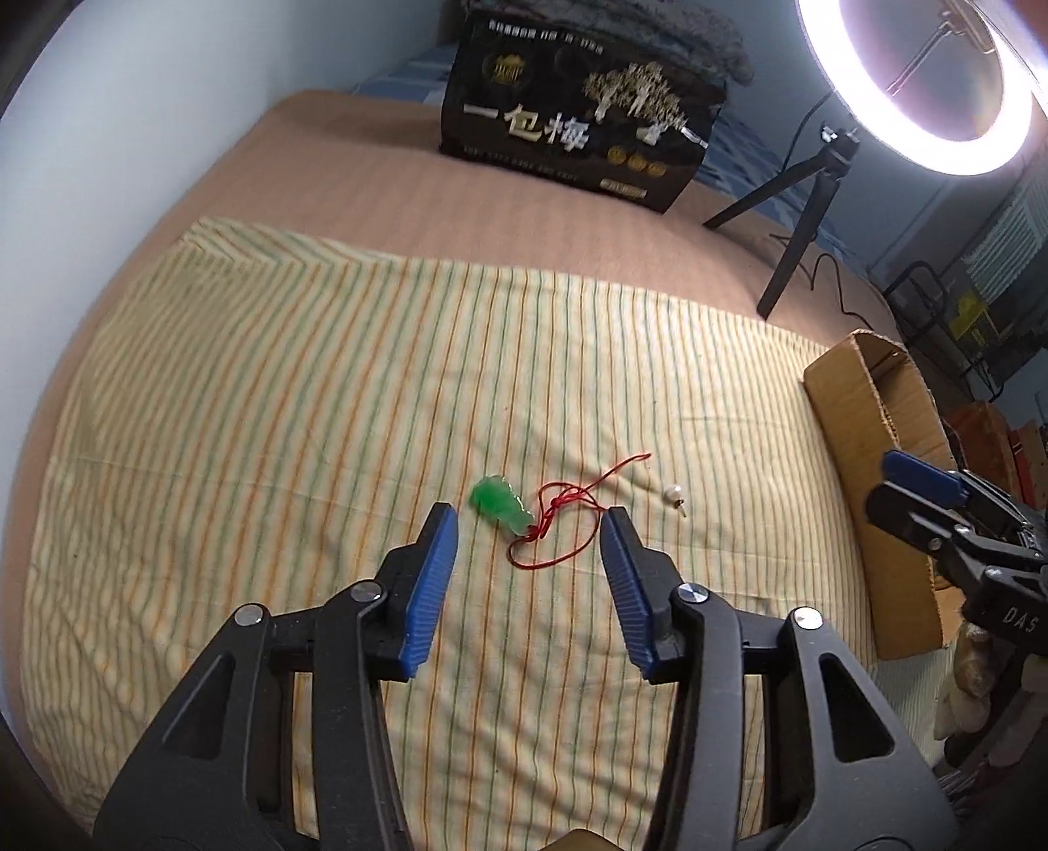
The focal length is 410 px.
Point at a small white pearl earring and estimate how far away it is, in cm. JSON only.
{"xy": [673, 493], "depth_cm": 19.6}
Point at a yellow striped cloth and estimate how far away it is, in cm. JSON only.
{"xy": [327, 406], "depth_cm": 17.3}
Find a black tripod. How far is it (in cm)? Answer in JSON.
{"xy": [804, 226], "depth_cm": 26.9}
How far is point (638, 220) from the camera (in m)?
0.333
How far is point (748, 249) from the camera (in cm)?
38.0
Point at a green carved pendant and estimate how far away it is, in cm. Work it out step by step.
Position in the image: (500, 505)
Edge pixels: (477, 483), (526, 531)
Size in pixels = sqrt((526 - 477)**2 + (531 - 483)**2) = 69 px
Actual size ~ 3.0 cm
Distance from the camera = focal length * actual size / size in pixels = 410 * 3.0 / 69 = 17.8 cm
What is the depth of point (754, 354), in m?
0.275
